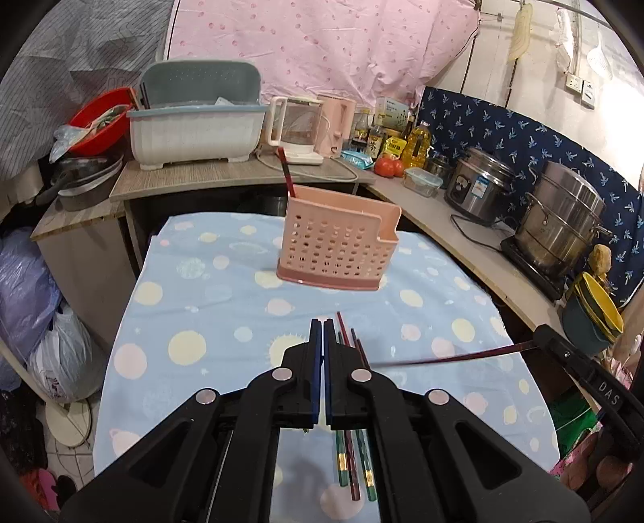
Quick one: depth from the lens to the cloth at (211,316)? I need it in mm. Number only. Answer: 315
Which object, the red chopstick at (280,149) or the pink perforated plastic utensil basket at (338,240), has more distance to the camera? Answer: pink perforated plastic utensil basket
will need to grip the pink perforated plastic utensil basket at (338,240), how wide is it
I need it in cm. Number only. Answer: 17.8
